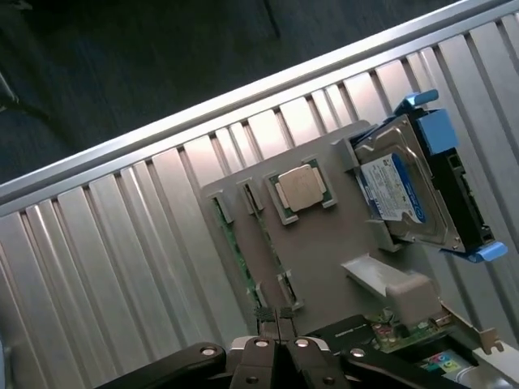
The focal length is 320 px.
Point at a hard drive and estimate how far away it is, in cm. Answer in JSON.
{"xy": [415, 188], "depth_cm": 23.5}
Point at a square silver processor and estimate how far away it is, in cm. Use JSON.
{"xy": [300, 186], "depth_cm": 34.4}
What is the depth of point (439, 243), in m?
0.234
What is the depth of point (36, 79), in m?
1.238
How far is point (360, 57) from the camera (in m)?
0.372
